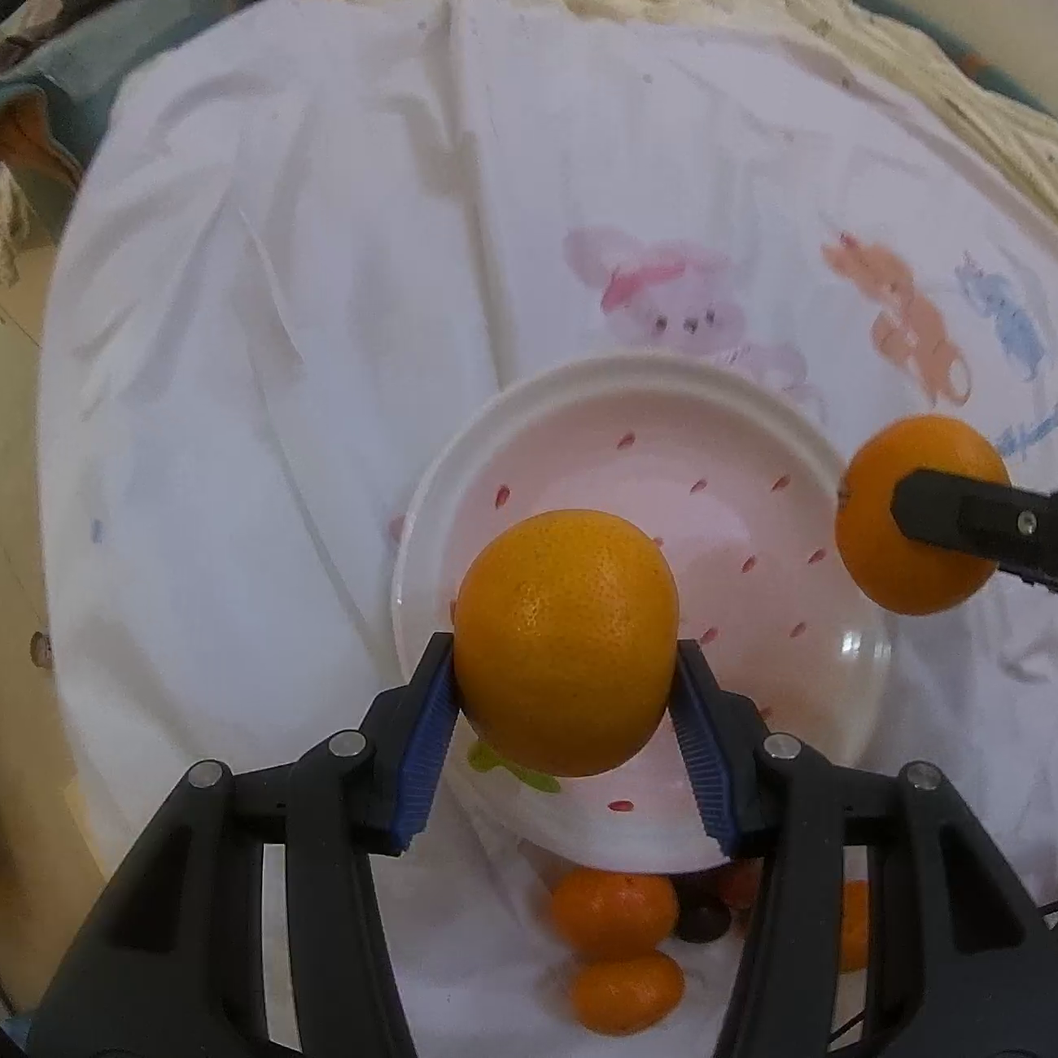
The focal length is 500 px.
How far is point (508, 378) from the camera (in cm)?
20.4
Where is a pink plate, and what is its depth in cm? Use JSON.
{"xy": [675, 446], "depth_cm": 20.9}
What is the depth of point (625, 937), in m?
0.123
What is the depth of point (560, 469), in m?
0.198
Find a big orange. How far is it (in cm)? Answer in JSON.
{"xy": [566, 608], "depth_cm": 9.2}
